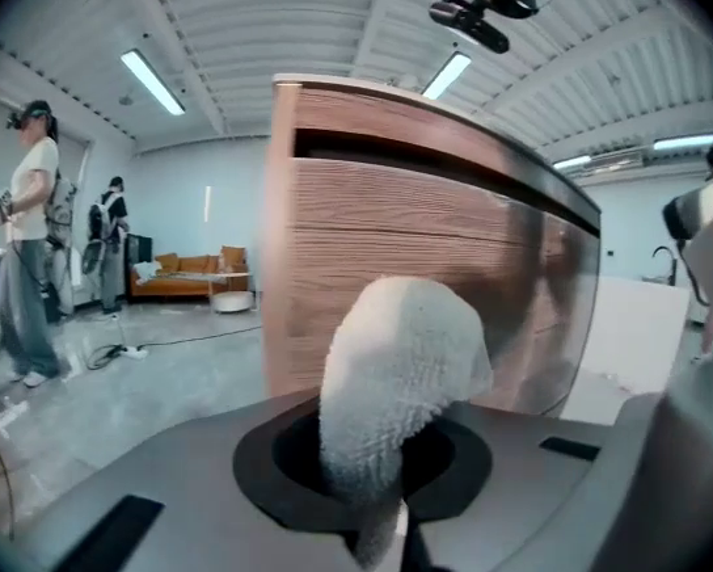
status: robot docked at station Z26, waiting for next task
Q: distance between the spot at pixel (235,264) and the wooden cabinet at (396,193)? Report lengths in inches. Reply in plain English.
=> The spot at pixel (235,264) and the wooden cabinet at (396,193) are 127.2in apart.
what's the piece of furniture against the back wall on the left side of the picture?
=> an orange-brown sofa
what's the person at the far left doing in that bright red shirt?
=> the shirt isn't red, the person at the far left is wearing a white or cream one.
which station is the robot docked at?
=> it's docked at station Z26.
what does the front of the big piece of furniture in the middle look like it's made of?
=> it looks like wood, or something with a wood-grain finish.
